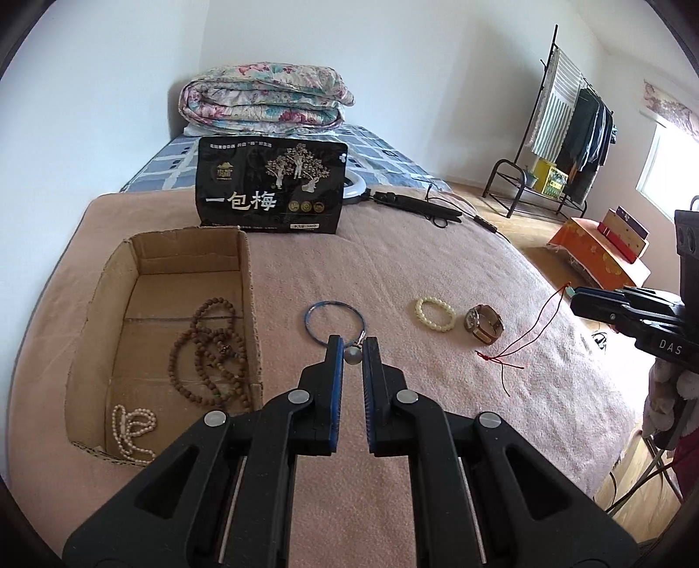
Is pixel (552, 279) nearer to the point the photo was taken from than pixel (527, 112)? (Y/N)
Y

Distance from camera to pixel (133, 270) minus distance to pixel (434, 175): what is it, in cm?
-169.0 cm

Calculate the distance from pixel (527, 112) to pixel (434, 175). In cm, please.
114.9 cm

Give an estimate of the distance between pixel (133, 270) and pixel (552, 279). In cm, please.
167.6 cm

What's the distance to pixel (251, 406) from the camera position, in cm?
20.4 cm

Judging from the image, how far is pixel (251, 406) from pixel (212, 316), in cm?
11.5 cm

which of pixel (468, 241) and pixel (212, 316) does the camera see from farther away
pixel (468, 241)

